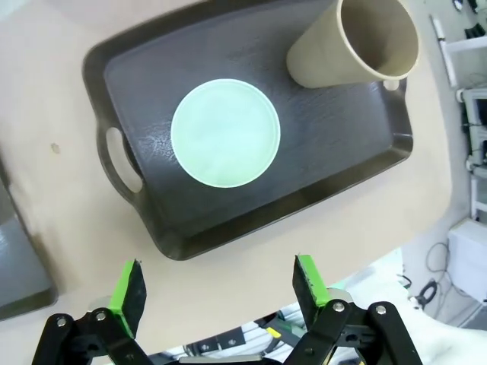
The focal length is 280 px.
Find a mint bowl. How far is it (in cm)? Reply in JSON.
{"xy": [226, 133], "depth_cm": 28.8}
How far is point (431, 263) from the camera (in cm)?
162.5
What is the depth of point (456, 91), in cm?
134.9
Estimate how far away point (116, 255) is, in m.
0.349
